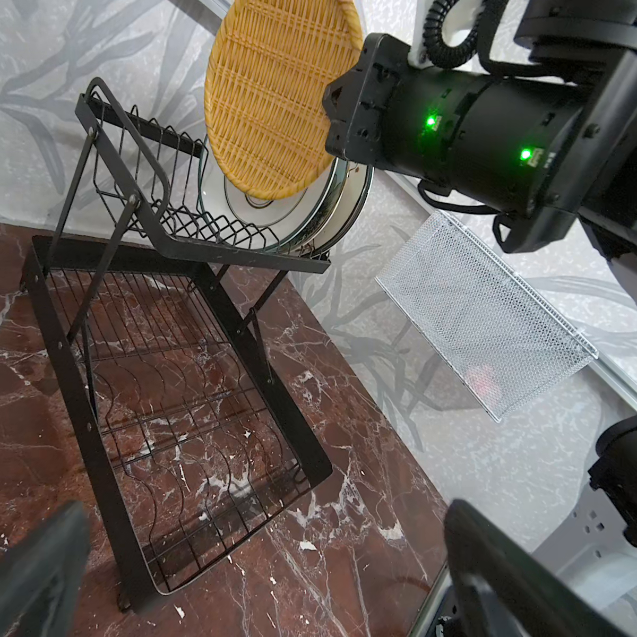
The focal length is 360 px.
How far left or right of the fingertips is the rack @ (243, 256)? left: 0.9 in
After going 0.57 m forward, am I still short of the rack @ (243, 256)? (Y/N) N
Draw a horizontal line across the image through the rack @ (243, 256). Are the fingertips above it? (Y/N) N
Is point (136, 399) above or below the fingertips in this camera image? above
